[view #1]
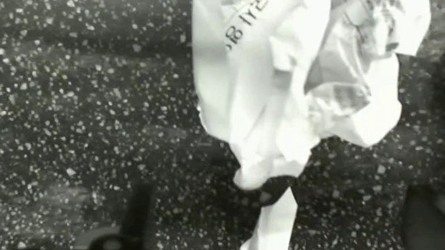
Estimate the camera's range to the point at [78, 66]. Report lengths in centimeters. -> Somewhere near 19.9 centimetres.
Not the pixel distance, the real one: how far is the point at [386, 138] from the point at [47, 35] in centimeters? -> Approximately 15.4 centimetres.
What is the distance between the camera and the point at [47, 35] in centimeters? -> I'd say 19.5 centimetres.
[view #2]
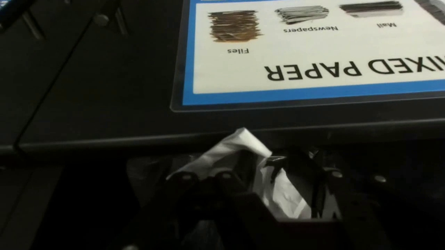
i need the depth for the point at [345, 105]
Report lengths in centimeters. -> The depth is 16.4 centimetres.
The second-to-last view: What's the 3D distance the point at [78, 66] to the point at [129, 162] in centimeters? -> Around 4.9 centimetres.
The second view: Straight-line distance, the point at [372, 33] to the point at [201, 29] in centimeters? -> approx 14.8 centimetres
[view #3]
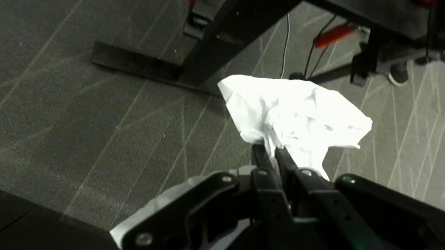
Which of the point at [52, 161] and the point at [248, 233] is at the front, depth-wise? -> The point at [248, 233] is closer.
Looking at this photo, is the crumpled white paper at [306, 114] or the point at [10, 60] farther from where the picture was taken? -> That would be the point at [10, 60].
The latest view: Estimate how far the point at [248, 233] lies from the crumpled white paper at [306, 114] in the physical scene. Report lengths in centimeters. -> ~9.8 centimetres
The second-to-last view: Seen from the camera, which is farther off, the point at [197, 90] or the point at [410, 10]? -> I think the point at [410, 10].
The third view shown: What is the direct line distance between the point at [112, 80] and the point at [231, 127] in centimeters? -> Roughly 45.8 centimetres in a straight line.
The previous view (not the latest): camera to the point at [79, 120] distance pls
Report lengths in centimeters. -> It's 16.2 centimetres away.
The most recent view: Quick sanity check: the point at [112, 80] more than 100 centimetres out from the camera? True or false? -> False
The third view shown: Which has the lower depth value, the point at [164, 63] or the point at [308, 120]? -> Looks like the point at [308, 120].
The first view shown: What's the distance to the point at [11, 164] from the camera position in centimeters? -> It's about 21.5 centimetres away.
